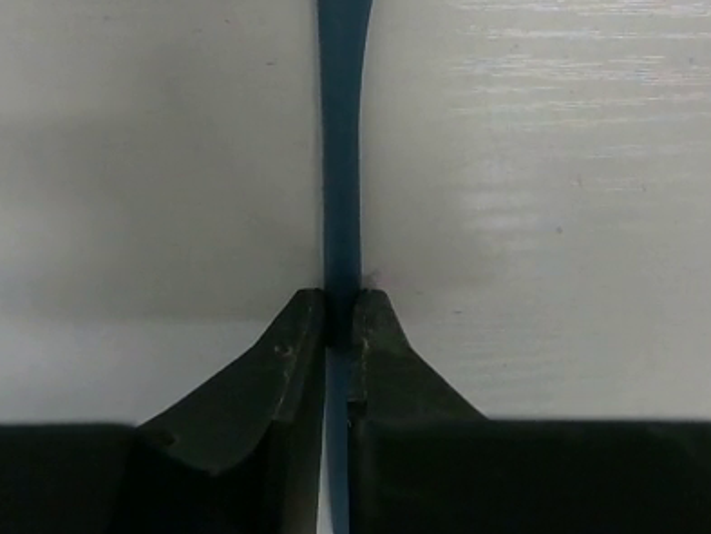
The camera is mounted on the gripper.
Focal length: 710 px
From the camera, how far is the blue knife at (346, 2)? Measure in cm.

11.8

What is the distance between the camera and the spot at (418, 415)? Measure in cm.

8.1

the depth at the spot at (216, 35)? Measure in cm.

12.2

